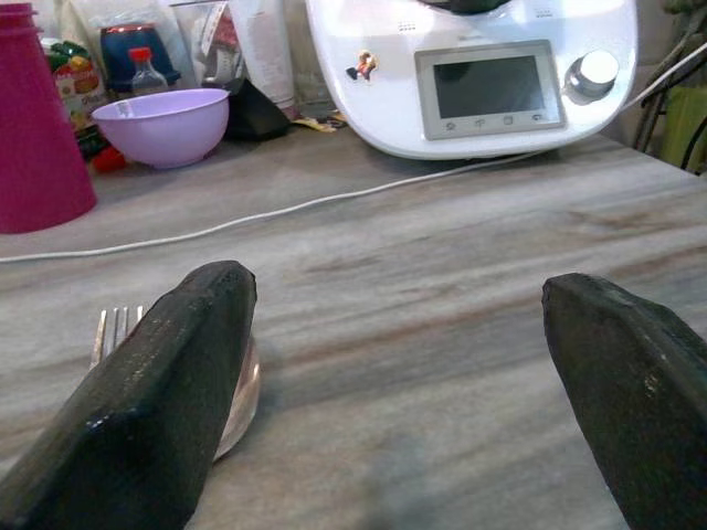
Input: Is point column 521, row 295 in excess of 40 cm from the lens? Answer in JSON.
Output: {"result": false}
